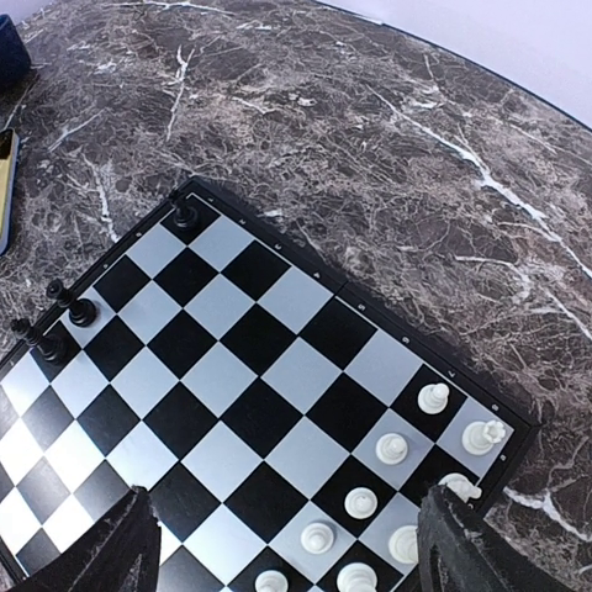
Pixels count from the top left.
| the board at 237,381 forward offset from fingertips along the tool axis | 122 mm |
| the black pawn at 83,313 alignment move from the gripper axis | 130 mm to the left, 28 mm down |
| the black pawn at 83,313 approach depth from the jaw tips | 154 mm |
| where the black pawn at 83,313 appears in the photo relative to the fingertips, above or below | above |
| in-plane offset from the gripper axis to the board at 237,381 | 28 mm to the left, 52 mm down |
